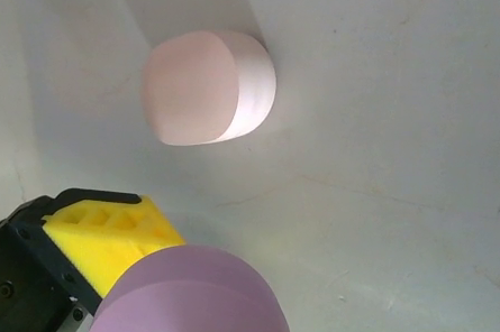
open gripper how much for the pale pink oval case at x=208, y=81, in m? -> 0.037 m
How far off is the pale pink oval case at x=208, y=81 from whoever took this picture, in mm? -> 154 mm
